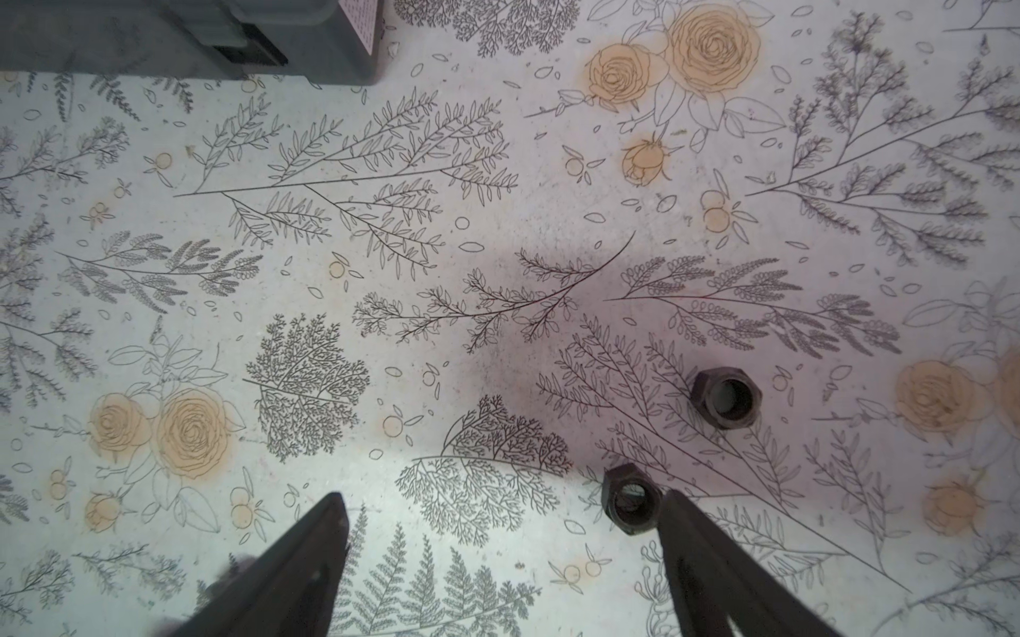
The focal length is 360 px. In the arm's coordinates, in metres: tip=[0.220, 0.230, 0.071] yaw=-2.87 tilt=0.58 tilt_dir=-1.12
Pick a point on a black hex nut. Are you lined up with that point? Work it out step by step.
Black hex nut: pixel (630, 498)
Spot straight below the gripper: (516, 450)
Gap right in the image ≈ 0.046 m
Gap up in the image ≈ -0.016 m
Image right, in the arm's axes = (cos(yaw), sin(yaw)) = (cos(-2.87), sin(-2.87)) = (-0.963, -0.268)
Image up, in the arm's axes = (-sin(yaw), cos(yaw)) = (0.268, -0.963)
Move = gap right · image right + gap up · image up = 0.046 · (-0.963, -0.268) + (-0.016) · (0.268, -0.963) = (-0.049, 0.003) m
New position = tip + move = (0.220, 0.230) + (-0.049, 0.003) = (0.171, 0.233) m
Distance to move = √((-0.049)² + 0.003²) = 0.049 m
Lined up (within 0.02 m)? 0.049 ≥ 0.02, so no
